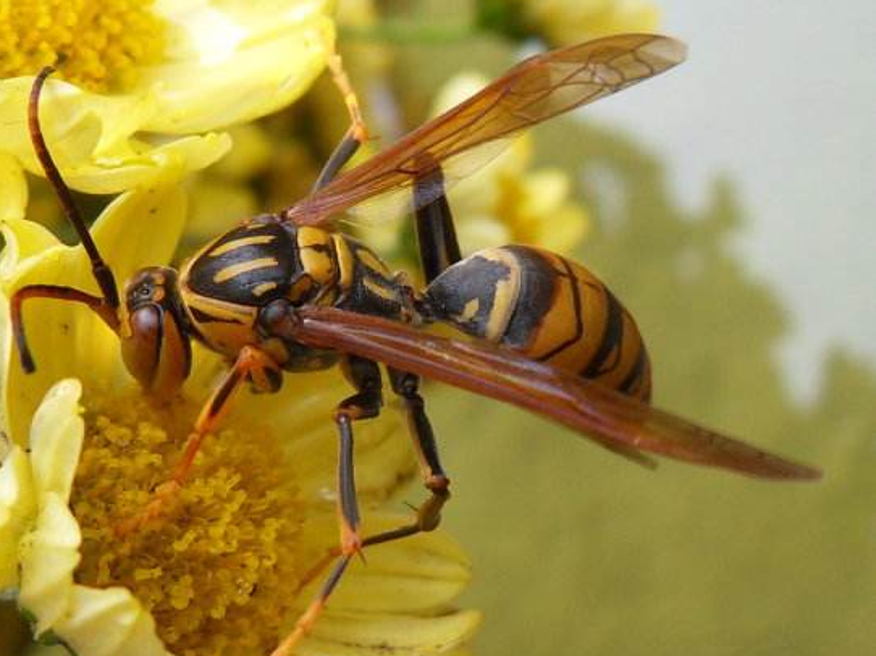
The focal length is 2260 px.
Input: What's the straight distance from the insect @ (393, 319) over to the yellow flower @ (207, 534)? (Unit: centimetres)
Output: 1.0
Input: Camera distance of the insect @ (393, 319)? (Unit: centimetres)
Output: 7.6
Input: Depth reading at the spot at (244, 614)? (Unit: centimetres)
Output: 7.4
Input: How far away from the viewer does the yellow flower @ (207, 534) sit? (Unit: centimetres)
Output: 7.3
Input: What is the depth value of the spot at (50, 459)? (Unit: centimetres)
Output: 6.5
Input: Is the spot at (188, 574) less than 4 cm away from where the picture was taken?
Output: No
Input: I'd like the distance from the camera to the spot at (39, 322). (Unit: centimetres)
Output: 7.2
Input: Distance of the spot at (39, 322) relative to the spot at (188, 574)? (Unit: centimetres)
Output: 0.9
